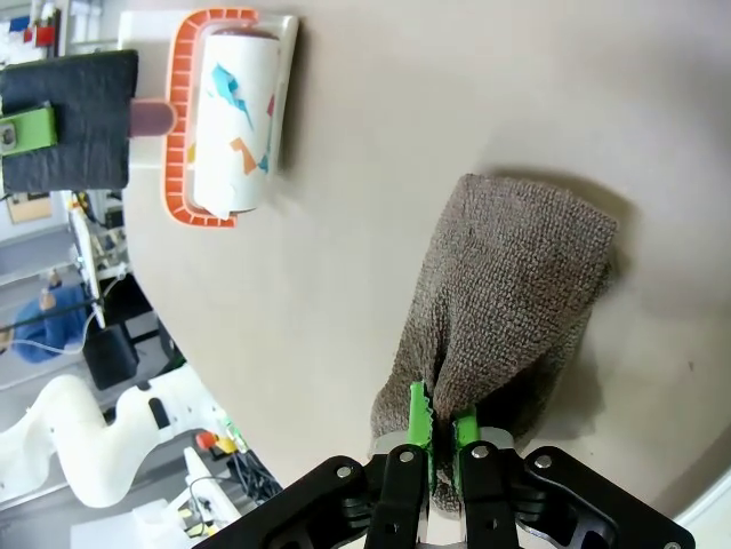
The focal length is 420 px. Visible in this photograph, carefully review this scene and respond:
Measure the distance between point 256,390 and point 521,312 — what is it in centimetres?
32.8

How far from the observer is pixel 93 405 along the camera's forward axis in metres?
0.60

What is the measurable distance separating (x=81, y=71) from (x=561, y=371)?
0.27m

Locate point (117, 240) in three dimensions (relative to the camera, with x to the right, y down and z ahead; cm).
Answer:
(-121.8, -23.1, 185.2)

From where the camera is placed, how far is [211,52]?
0.18 meters

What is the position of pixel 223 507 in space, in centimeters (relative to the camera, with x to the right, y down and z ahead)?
(-32.4, 52.5, 86.6)

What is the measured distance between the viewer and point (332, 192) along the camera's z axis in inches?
9.24

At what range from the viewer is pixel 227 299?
0.38 m

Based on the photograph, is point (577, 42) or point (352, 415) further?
point (352, 415)

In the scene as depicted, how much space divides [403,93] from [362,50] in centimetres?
3.6

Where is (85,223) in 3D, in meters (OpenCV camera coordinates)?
(-1.327, -0.306, 1.706)

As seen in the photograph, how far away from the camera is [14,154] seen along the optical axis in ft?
0.54

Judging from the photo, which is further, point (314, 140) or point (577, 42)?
point (314, 140)

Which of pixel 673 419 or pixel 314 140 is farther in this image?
pixel 314 140

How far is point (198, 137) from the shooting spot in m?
0.20

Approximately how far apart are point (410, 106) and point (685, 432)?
184 mm

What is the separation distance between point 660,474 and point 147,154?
0.31 metres

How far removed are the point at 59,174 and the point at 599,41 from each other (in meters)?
0.26

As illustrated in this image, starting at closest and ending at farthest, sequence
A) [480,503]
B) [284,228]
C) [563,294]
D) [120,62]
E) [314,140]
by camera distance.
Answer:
[480,503], [563,294], [120,62], [314,140], [284,228]

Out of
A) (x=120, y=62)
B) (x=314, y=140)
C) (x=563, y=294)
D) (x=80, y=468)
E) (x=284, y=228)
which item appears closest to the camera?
(x=563, y=294)

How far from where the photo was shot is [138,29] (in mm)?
191

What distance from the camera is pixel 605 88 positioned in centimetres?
11.6

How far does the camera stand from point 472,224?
0.443 ft
